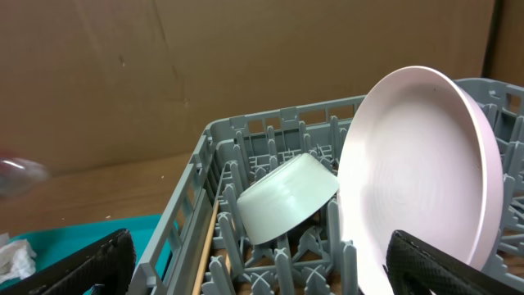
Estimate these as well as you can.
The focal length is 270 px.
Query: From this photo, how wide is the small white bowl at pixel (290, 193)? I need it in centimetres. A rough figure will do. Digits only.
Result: 5
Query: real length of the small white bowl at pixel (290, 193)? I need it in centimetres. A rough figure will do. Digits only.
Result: 10
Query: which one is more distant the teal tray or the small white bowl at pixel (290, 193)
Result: teal tray
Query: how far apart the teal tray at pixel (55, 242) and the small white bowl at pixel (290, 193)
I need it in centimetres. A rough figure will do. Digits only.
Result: 40
